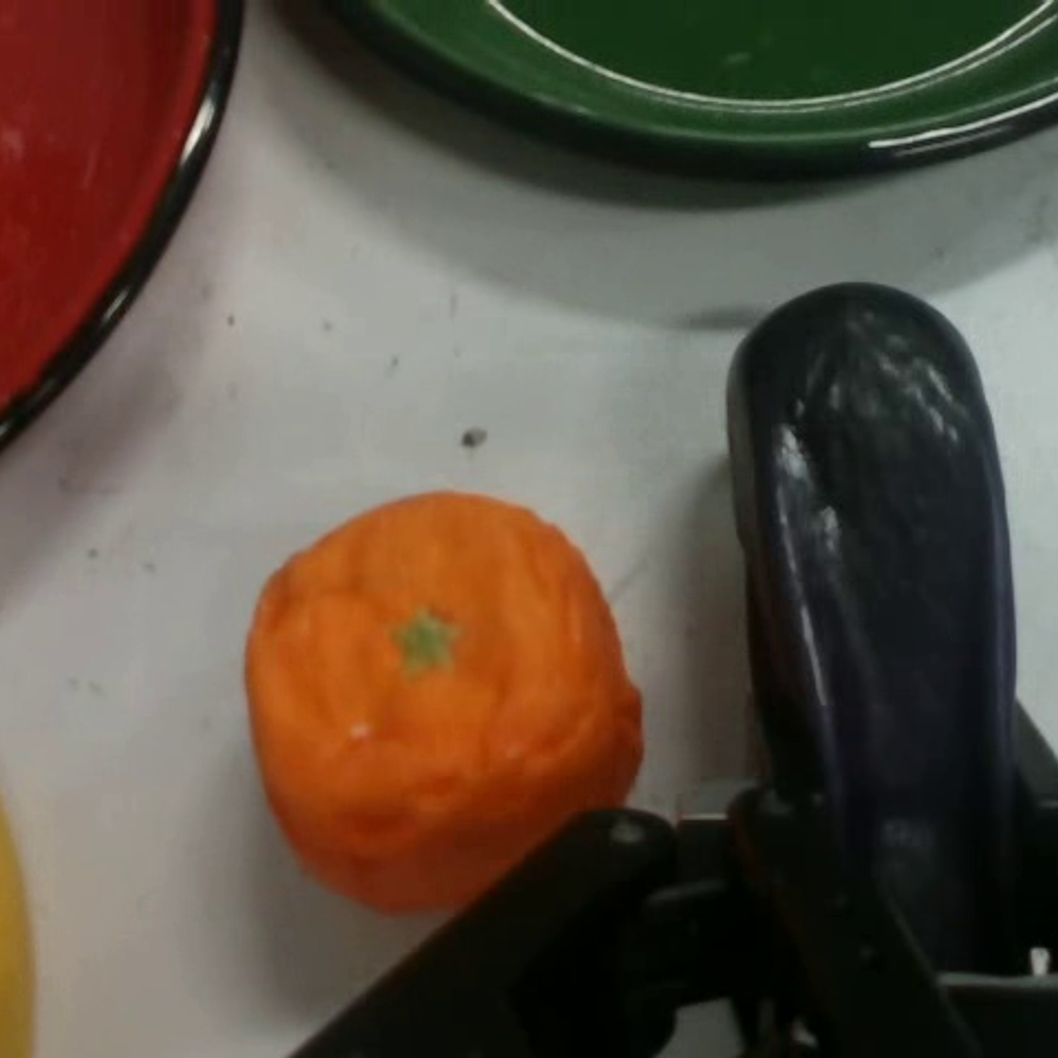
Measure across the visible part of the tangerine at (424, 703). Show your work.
Real span ≈ 5.4 cm
Edges: (264, 784), (609, 611)
Span in the image = √((609 − 264)² + (784 − 611)²) = 386 px
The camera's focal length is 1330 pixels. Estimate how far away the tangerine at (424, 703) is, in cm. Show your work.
Depth = focal length × real span ÷ span in the image = 1330 × 5.4 ÷ 386 = 18.6 cm
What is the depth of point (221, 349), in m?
0.255
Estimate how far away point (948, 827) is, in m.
0.154
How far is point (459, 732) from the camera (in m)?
0.179
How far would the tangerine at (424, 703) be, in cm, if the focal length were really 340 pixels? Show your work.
Depth = focal length × real span ÷ span in the image = 340 × 5.4 ÷ 386 = 4.8 cm
